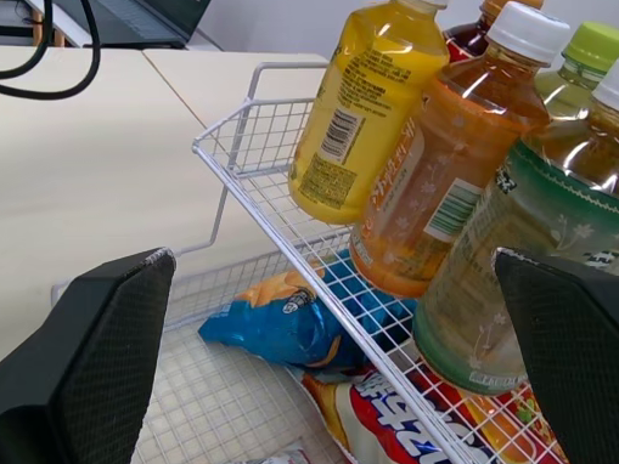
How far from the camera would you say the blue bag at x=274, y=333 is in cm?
29.6 cm
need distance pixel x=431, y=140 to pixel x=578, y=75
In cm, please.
8.7 cm
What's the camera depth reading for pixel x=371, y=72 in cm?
23.2 cm
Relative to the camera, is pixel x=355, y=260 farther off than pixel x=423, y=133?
yes
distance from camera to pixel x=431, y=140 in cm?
21.0 cm
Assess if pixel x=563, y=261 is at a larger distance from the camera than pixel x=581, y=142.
no
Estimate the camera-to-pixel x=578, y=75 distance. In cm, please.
23.0 cm
